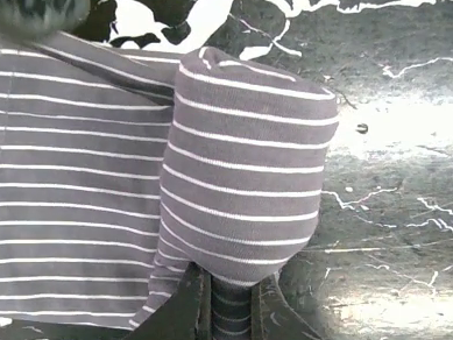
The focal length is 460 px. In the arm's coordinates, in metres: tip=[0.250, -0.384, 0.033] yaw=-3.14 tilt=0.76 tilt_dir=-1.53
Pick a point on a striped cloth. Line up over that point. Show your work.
Striped cloth: at (52, 177)
Going straight down, the gripper lands at: (236, 278)
Gap right in the picture ≈ -0.061 m
Gap up in the picture ≈ 0.032 m
Picture right, in the arm's axes = (cos(yaw), sin(yaw)) = (cos(-3.14), sin(-3.14)) = (-1.000, -0.002)
Picture up, in the arm's axes = (-sin(yaw), cos(yaw)) = (0.002, -1.000)
Move = gap right * picture right + gap up * picture up = -0.061 * (-1.000, -0.002) + 0.032 * (0.002, -1.000) = (0.061, -0.032) m
New position = tip + move = (0.250, -0.384) + (0.061, -0.032) = (0.311, -0.416) m
Length of the move = sqrt(0.061^2 + (-0.032)^2) = 0.069 m
Already lined up (within 0.02 m)? 0.069 >= 0.02, so no
